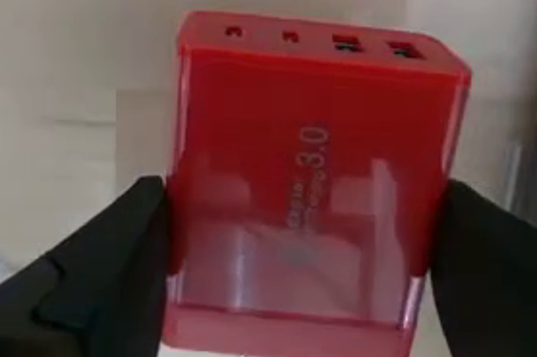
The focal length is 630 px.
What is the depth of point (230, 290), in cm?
9.7
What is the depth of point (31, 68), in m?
0.139
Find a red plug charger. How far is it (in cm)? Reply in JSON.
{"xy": [319, 116], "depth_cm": 8.9}
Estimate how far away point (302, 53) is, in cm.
9.0
